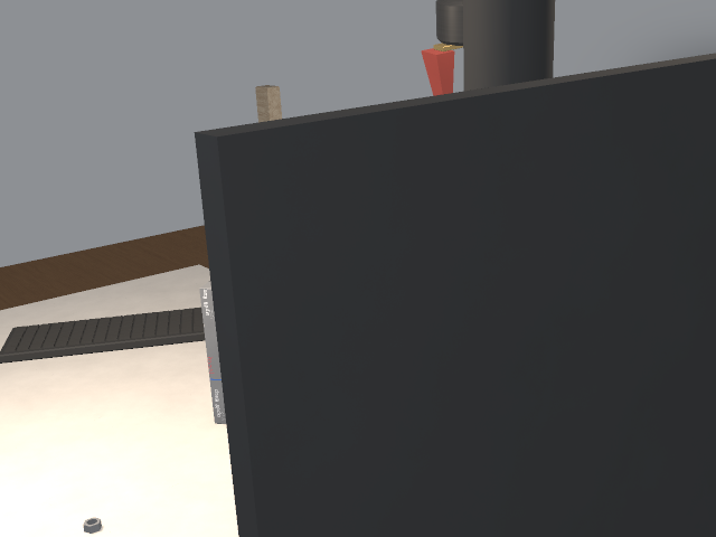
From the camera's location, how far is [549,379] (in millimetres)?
520

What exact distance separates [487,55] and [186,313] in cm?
87.3

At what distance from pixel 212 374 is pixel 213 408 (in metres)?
0.047

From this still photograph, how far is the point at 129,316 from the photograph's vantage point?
64.32 inches

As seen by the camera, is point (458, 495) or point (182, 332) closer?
point (458, 495)

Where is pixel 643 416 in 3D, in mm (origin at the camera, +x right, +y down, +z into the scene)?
(164, 85, 573)

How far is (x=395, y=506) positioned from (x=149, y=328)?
114.6cm

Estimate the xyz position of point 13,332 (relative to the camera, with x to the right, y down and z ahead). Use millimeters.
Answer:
(-548, 103, 1589)

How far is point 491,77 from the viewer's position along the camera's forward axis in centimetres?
90.1

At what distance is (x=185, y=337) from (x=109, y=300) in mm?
304

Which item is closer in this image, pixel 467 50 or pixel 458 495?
pixel 458 495

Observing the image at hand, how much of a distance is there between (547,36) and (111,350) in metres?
0.902

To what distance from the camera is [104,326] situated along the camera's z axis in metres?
1.592

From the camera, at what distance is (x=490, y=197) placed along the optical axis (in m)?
0.471

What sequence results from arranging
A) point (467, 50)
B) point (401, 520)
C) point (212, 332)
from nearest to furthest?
point (401, 520) < point (467, 50) < point (212, 332)

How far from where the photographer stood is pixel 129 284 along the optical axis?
6.126 ft

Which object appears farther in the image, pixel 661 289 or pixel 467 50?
pixel 467 50

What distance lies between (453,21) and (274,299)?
0.869 meters

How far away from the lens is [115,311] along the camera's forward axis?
1716mm

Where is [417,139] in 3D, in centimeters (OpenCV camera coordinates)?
(2.6, -5.7, 44.0)

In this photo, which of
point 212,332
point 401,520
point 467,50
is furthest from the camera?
point 212,332

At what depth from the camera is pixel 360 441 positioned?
45.5 cm

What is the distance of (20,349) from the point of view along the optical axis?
1514 mm
